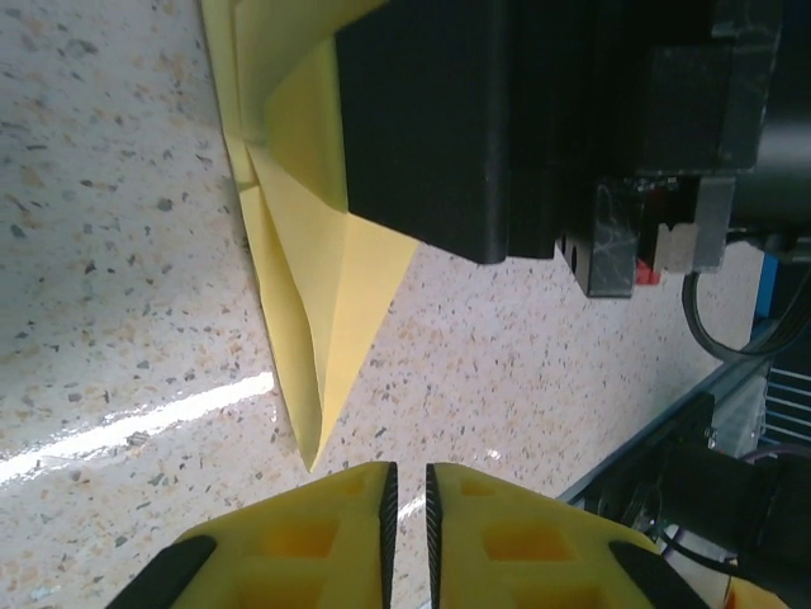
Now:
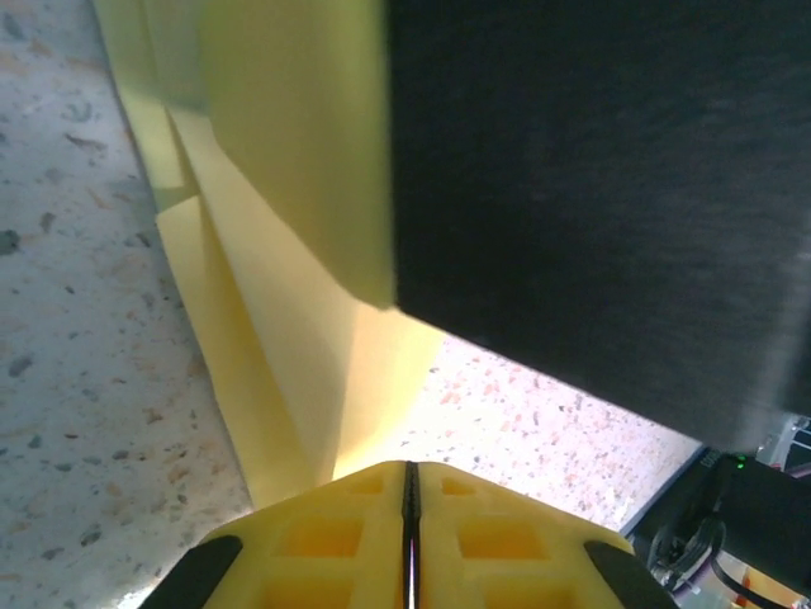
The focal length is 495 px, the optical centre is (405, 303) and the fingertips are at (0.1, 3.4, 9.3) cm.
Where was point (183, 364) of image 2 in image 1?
[242, 280]
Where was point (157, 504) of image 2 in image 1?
[224, 364]
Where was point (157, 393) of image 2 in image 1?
[228, 297]
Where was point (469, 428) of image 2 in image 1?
[421, 360]
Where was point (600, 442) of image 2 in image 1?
[535, 399]
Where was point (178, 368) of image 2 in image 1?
[239, 282]
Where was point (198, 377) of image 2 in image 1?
[249, 290]
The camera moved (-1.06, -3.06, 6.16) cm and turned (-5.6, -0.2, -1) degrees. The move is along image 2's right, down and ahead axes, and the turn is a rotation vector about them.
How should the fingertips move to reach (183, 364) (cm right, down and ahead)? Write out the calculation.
In image 1: (242, 280)
Lens distortion: small
With the camera's turn undone = (242, 280) rotated by (5.6, 0.2, 1) degrees = (243, 228)
Shift in y = 228 - 364 = -136 px
Pixels from centre = 228 - 303 = -75 px
Depth = (focal length × move down - pixels from centre × move ahead) / shift = (495 × (-3.06) - (-75) × 6.16) / (-136) = (-1514.7 - (-462)) / (-136) = -1052.7 / (-136) = 7.7 cm
Right of the camera = (x - centre x) × depth / focal length = (183 - 405) × 7.7 / 495 = -3.5 cm
Down from the camera = (y - centre y) × depth / focal length = (364 - 303) × 7.7 / 495 = 0.9 cm
From the fingertips = (right, down, depth) - fingertips = (-3.5, 0.9, 7.7) - (0.1, 3.4, 9.3) = (-3.6, -2.5, -1.6) cm
Would the fingertips close on that exact spot? no
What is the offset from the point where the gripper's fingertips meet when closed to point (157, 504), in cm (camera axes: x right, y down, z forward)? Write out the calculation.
In image 1: (224, 364)
Lens distortion: small
With the camera's turn undone = (224, 364) rotated by (5.6, 0.2, 1) degrees = (227, 312)
Shift in y = 312 - 504 = -192 px
Pixels from centre = 312 - 303 = 9 px
Depth = (focal length × move down - pixels from centre × move ahead) / shift = (495 × (-3.06) - 9 × 6.16) / (-192) = (-1514.7 - 55.44) / (-192) = -1570.14 / (-192) = 8.2 cm
Right of the camera = (x - centre x) × depth / focal length = (157 - 405) × 8.2 / 495 = -4.1 cm
Down from the camera = (y - centre y) × depth / focal length = (504 - 303) × 8.2 / 495 = 3.3 cm
From the fingertips = (right, down, depth) - fingertips = (-4.1, 3.3, 8.2) - (0.1, 3.4, 9.3) = (-4.2, -0.1, -1.1) cm
Would the fingertips close on that exact spot? maybe
